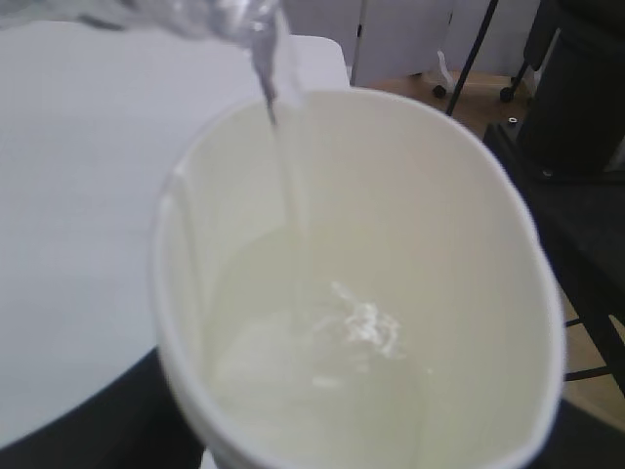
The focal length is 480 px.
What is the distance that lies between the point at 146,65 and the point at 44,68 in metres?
0.094

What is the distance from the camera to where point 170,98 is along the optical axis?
45.3 cm

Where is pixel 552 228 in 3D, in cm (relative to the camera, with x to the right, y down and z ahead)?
(16.5, 0.6, 33.4)

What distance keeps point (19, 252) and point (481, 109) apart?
203.0 cm

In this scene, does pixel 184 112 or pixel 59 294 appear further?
pixel 184 112

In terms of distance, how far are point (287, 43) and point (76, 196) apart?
0.319 metres

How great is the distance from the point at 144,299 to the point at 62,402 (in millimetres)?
67

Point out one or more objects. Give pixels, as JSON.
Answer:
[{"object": "water", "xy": [284, 176]}]

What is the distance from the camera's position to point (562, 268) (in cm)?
32.7

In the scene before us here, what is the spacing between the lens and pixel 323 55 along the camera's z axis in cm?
55.0

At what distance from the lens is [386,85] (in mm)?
2047

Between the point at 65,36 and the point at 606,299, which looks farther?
the point at 65,36

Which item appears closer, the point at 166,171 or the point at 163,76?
the point at 166,171

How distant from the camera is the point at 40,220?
32.4 cm

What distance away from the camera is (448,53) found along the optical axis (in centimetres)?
204.9

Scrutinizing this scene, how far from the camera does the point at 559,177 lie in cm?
36.0

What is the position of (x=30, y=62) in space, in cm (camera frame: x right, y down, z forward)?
(-27.7, -15.4, 47.7)

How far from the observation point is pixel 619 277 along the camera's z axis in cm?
29.9
